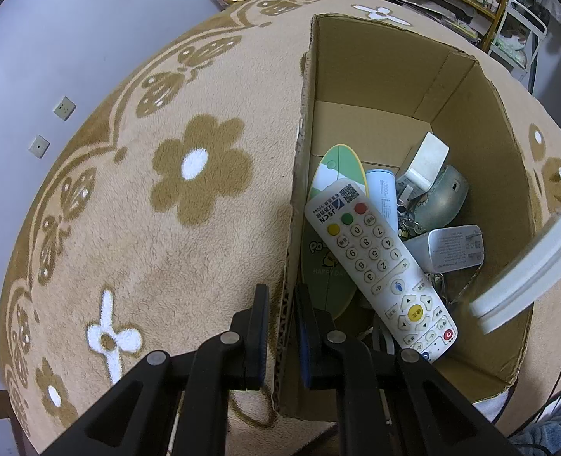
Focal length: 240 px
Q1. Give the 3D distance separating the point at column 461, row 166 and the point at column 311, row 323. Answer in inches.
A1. 7.5

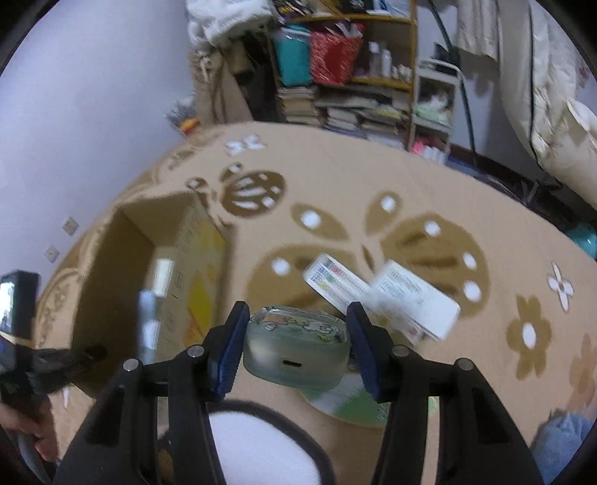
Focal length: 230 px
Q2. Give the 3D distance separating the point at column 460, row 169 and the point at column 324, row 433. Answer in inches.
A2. 53.1

